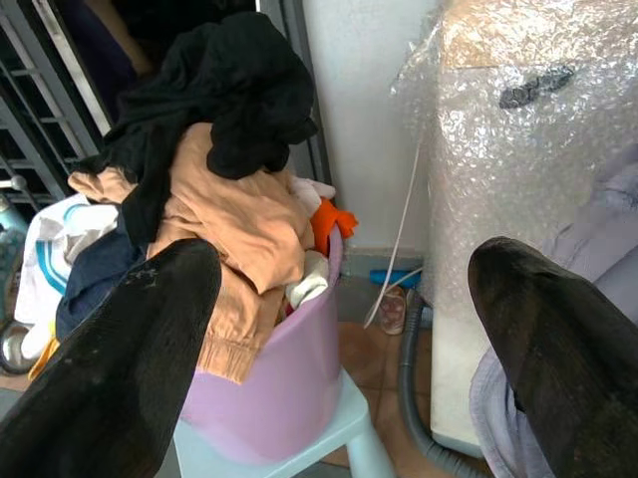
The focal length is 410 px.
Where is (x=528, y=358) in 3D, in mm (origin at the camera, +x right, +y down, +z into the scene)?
(39, 23, 79)

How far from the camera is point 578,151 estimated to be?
1.138 ft

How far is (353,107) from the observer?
1000mm

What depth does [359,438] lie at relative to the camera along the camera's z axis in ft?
2.509

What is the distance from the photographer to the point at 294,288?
1.414ft

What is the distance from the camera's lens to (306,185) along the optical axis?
556 millimetres

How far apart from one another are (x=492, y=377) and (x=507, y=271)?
19.6 cm

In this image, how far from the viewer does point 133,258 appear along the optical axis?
391mm

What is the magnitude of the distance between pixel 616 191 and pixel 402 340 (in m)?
0.788

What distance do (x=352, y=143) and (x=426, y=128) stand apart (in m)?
0.680

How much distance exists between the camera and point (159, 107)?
0.473 m

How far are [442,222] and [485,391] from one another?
21.4 centimetres

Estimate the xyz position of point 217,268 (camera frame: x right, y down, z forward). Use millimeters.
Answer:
(-28, 8, 104)

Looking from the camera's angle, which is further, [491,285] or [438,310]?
[438,310]

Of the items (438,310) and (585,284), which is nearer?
(585,284)

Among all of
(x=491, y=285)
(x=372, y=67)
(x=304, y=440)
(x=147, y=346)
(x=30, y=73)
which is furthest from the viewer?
(x=30, y=73)

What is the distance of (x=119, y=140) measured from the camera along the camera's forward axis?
45.6cm

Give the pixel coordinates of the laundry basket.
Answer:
(274,382)
